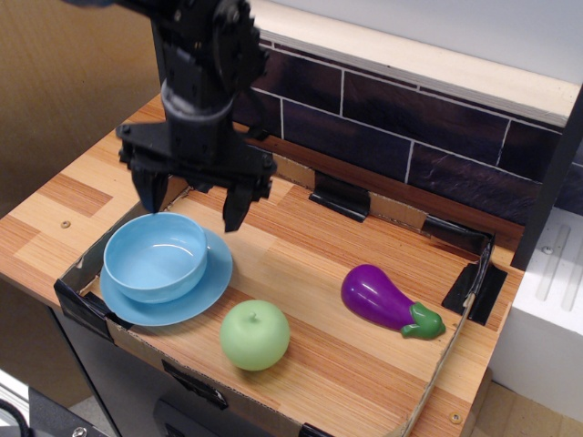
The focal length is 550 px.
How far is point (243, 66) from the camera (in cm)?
28.6
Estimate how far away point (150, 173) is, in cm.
35.0
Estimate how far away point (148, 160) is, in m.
0.35
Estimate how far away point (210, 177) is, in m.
0.36
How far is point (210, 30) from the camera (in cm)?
24.9
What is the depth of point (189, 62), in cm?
27.4
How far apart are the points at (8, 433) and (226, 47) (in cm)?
20.3
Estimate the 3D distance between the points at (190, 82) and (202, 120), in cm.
2.2
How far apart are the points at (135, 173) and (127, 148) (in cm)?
1.7
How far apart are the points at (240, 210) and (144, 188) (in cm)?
6.5
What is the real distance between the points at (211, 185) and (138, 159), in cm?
4.9
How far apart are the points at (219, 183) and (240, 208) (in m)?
0.02
